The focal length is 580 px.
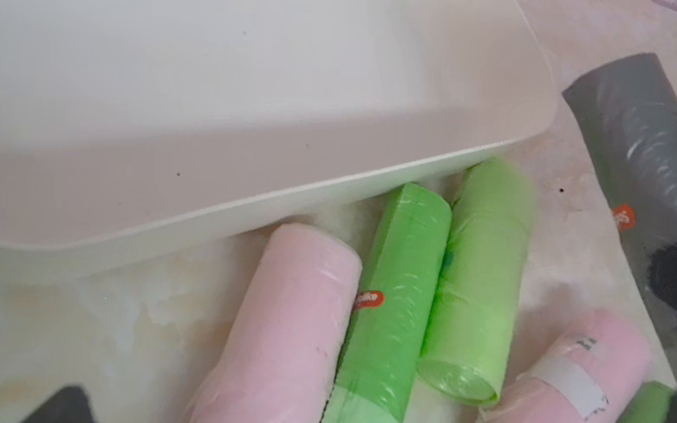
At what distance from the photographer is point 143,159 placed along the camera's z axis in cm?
31.7

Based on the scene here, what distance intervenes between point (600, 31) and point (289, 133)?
0.408 metres

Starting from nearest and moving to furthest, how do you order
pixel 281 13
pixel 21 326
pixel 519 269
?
pixel 21 326
pixel 519 269
pixel 281 13

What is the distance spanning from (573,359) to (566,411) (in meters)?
0.032

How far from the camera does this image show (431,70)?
43.9 cm

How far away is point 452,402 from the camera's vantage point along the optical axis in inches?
14.12

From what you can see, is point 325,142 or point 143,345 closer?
point 143,345

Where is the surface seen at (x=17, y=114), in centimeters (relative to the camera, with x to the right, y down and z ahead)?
(-15.8, -4.7, 29.7)

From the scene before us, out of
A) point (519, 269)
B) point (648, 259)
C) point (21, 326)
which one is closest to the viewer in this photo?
point (648, 259)

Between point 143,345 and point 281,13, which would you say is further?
point 281,13

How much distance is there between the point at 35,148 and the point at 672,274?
0.291 metres

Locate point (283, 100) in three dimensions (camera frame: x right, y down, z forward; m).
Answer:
(-0.035, -0.068, 0.367)

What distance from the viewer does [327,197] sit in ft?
0.965

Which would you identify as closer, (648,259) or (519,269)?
(648,259)

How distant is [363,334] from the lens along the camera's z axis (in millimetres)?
305

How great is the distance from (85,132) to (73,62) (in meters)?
0.039

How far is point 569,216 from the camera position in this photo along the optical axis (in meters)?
0.457

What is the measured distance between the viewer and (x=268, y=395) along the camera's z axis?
267 millimetres

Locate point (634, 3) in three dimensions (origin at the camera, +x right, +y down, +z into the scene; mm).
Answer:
(355, -232, 644)

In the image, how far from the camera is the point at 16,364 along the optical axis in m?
0.269

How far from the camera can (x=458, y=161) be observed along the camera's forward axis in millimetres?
335

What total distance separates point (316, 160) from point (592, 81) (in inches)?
6.80

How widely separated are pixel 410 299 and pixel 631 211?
0.404ft
